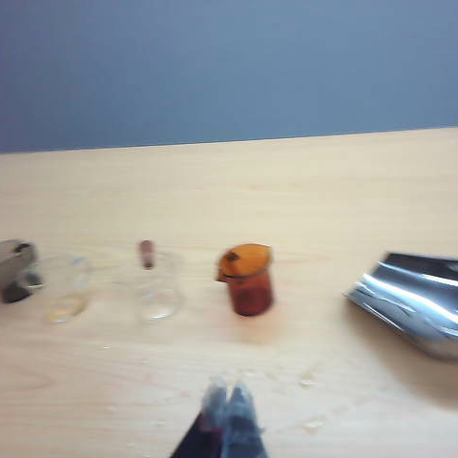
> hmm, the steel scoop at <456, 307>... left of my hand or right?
Looks like right.
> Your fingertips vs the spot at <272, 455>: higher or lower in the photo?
In the photo, the fingertips appear higher than the spot at <272, 455>.
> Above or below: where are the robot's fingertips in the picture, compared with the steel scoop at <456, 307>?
The robot's fingertips appear below the steel scoop at <456, 307> in the picture.
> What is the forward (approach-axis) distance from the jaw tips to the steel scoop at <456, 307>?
Roughly 0.250 meters.
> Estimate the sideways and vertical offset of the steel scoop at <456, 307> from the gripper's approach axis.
Go 0.178 meters to the right and 0.195 meters down.
